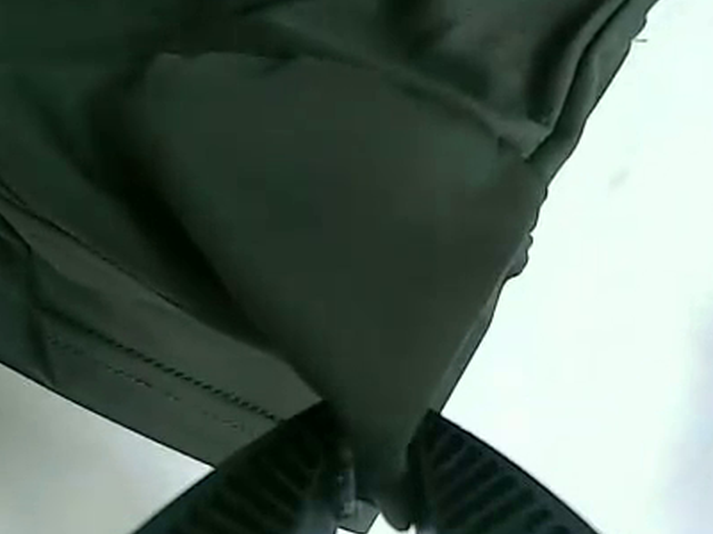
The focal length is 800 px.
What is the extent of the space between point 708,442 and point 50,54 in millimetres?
188

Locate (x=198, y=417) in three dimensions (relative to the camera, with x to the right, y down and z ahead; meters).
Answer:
(-0.039, 0.037, 0.200)

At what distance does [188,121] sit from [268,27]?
0.090 ft

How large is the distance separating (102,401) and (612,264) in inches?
5.14

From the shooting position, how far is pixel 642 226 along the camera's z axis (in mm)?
195

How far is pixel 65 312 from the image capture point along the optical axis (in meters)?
0.19

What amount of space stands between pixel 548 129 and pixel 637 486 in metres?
0.10

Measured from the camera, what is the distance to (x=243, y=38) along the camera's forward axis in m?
0.18

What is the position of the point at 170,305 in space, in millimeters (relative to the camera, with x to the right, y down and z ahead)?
(-43, 9, 190)

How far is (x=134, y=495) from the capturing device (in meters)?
0.21

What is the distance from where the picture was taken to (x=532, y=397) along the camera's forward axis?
206mm

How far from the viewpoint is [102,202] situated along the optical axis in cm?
18.5

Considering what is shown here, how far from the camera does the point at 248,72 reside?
181mm

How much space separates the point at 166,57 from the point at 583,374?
0.414ft

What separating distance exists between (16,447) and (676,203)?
0.576 ft

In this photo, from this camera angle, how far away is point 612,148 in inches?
7.49

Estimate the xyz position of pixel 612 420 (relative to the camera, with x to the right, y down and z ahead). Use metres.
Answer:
(0.068, 0.041, 0.207)

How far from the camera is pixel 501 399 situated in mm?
206
